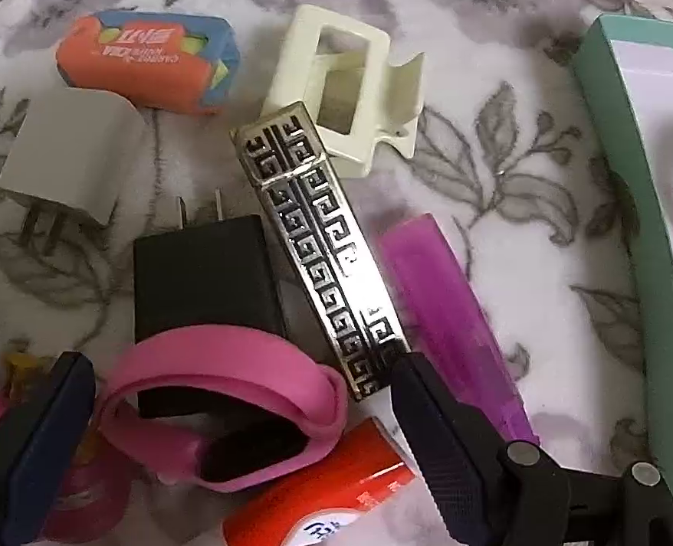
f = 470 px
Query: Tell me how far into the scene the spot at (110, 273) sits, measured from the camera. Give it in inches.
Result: 5.7in
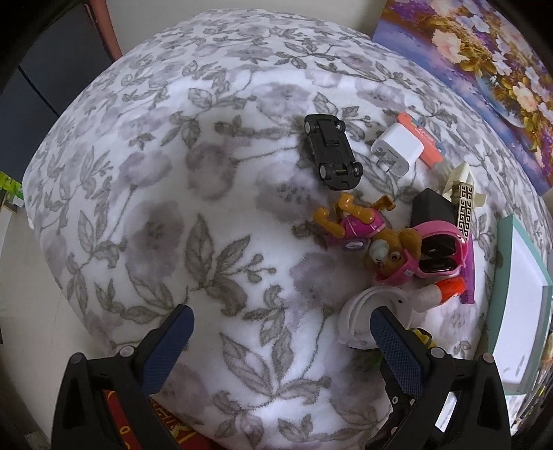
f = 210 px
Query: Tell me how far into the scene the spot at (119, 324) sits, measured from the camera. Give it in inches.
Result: 5.4in
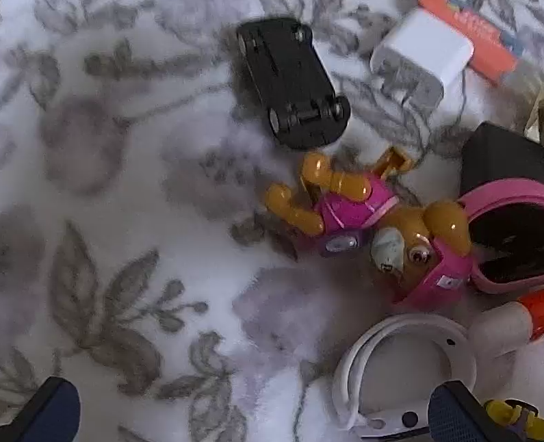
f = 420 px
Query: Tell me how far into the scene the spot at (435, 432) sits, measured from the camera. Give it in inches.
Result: 3.8in
